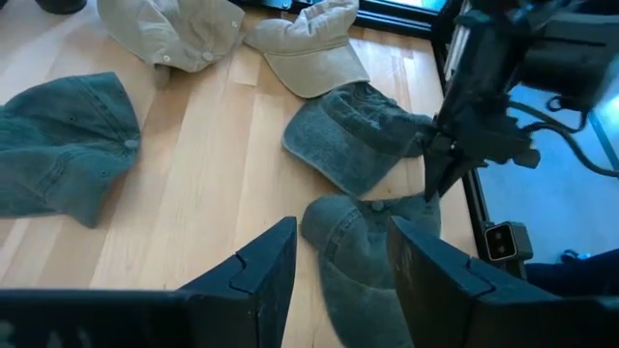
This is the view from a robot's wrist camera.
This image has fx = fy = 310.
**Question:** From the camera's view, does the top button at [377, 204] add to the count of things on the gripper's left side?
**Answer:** No

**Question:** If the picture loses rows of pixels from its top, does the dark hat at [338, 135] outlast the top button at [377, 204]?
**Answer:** No

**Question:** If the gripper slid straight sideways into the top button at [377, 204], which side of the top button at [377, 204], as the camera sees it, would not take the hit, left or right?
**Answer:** Right

